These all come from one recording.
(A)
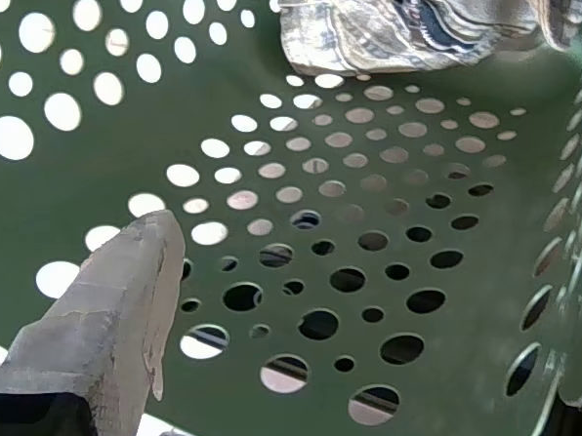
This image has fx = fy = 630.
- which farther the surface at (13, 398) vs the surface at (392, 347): the surface at (392, 347)
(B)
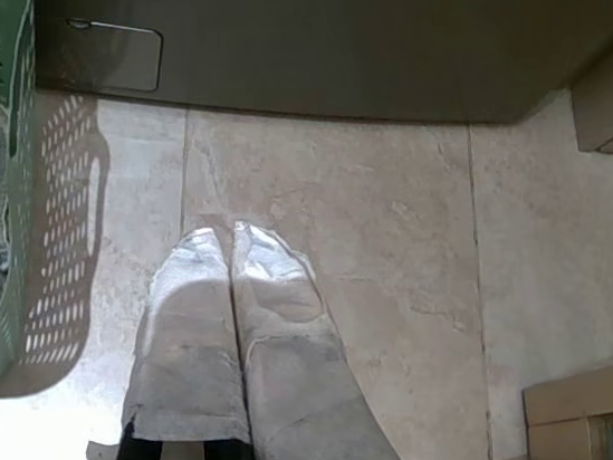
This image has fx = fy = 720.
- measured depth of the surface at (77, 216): 31 inches
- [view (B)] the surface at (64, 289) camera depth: 30 inches
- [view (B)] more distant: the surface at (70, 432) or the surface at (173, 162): the surface at (173, 162)
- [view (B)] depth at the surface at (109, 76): 31 inches
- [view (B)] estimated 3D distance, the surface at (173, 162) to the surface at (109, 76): 5 inches
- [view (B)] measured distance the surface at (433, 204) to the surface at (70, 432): 19 inches
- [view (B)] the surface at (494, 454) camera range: 31 inches
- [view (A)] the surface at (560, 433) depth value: 10 inches
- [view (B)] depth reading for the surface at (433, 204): 35 inches
